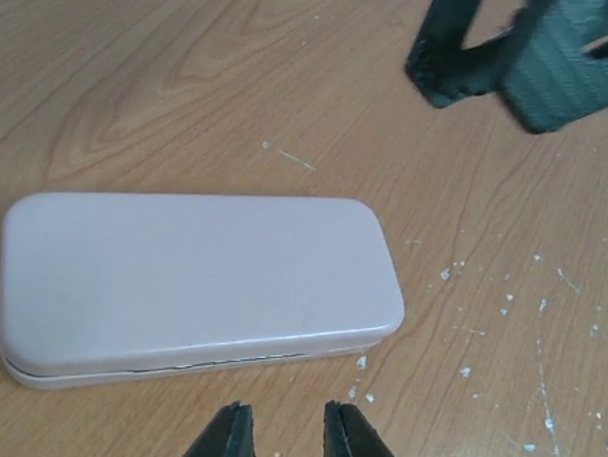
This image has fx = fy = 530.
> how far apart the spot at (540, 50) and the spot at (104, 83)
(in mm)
239
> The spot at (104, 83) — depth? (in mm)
277
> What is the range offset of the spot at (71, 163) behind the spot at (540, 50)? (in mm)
150
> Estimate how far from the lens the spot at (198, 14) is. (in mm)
337
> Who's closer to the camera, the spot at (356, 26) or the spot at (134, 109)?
spot at (134, 109)
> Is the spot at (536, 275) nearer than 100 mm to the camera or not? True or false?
False
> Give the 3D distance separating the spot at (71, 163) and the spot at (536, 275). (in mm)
273
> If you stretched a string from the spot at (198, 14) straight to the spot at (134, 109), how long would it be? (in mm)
98
